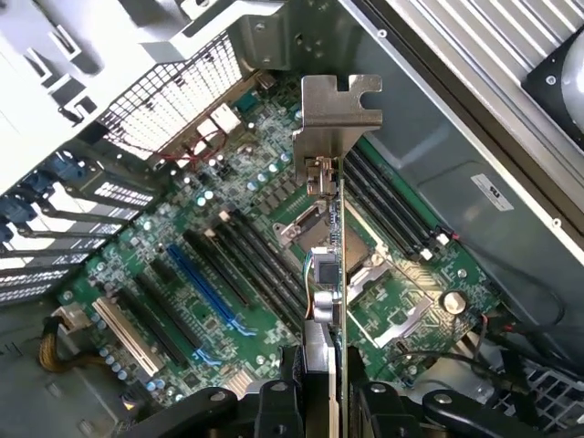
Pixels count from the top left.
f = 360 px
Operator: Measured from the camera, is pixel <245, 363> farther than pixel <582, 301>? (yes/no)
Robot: yes
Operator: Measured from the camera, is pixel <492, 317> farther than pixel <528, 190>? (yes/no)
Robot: yes
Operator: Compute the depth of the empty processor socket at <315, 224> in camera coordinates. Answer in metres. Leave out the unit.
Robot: 0.338
